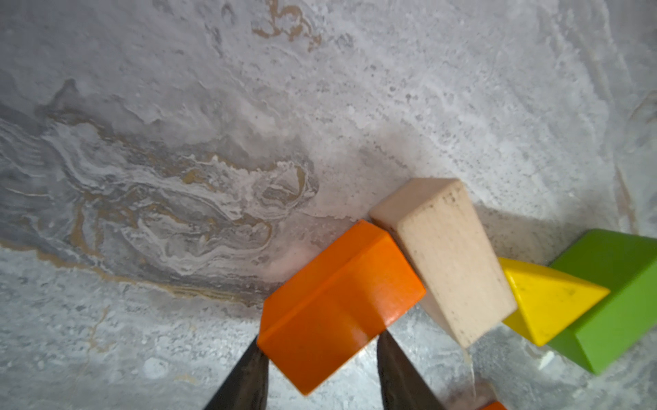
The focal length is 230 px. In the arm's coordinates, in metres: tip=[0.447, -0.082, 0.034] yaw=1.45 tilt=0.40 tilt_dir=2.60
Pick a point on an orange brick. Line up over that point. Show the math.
Orange brick: at (341, 301)
Spot straight below the gripper: (322, 339)
Offset right in the image ≈ 0.003 m
Offset up in the image ≈ 0.025 m
Image right, in the arm's axes = (cos(yaw), sin(yaw)) = (cos(1.45), sin(1.45)) = (0.121, 0.993)
Image up, in the arm's axes = (-sin(yaw), cos(yaw)) = (-0.993, 0.121)
Move = offset right × image right + offset up × image up = 0.003 × (0.121, 0.993) + 0.025 × (-0.993, 0.121) = (-0.024, 0.006) m
Target = tip + move = (0.447, -0.082) + (-0.024, 0.006) = (0.423, -0.076) m
Length of the move = √((-0.024)² + 0.006²) = 0.025 m
Lined up before moving (within 0.02 m)? 0.025 ≥ 0.02, so no
